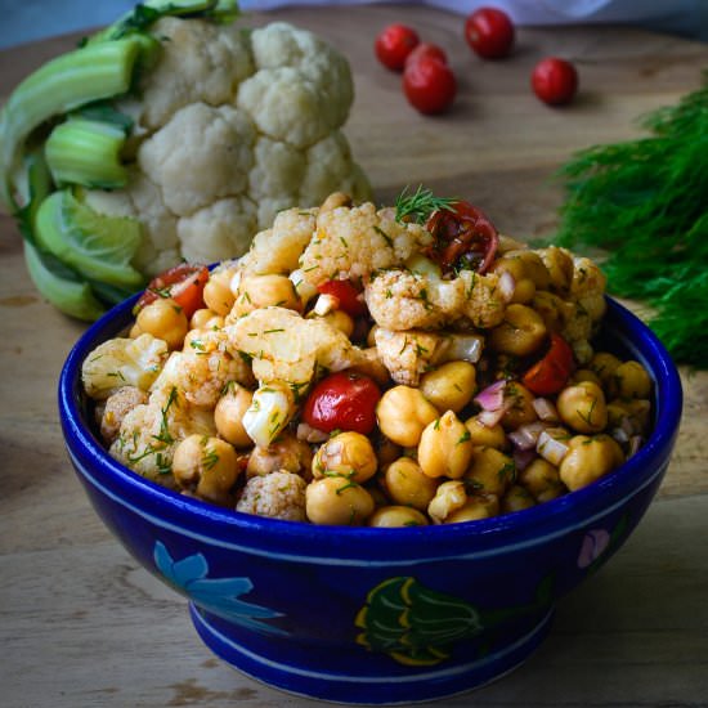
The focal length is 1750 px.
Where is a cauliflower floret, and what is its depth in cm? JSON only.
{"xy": [291, 345], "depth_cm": 38.4}
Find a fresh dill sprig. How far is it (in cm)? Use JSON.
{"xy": [420, 205], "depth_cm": 41.2}
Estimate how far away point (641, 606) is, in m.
0.43
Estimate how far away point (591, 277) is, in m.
0.42
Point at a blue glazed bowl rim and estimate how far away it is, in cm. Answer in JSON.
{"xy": [388, 538], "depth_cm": 34.8}
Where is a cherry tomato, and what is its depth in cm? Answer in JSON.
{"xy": [343, 403], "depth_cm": 37.8}
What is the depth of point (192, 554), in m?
0.36
